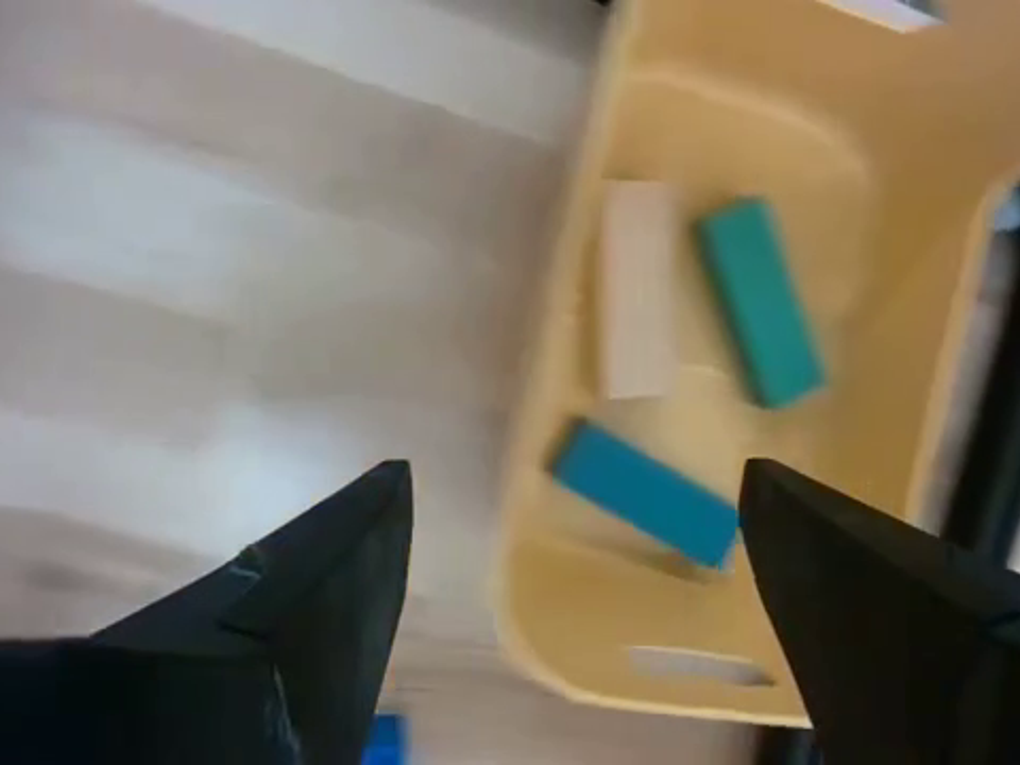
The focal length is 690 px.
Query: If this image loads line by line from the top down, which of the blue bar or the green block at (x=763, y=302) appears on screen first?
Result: the green block
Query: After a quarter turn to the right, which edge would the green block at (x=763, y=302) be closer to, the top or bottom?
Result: bottom
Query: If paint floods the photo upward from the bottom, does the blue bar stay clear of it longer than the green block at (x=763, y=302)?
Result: no
